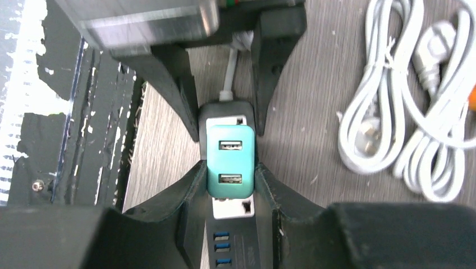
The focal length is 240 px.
to bring the teal plug to the white power strip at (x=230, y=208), closer to camera or farther from camera? farther
Is the width of the teal plug shorter than 0.4 in? Yes or no? no
Given the white power strip, is the teal plug down or up from it in the picture? up
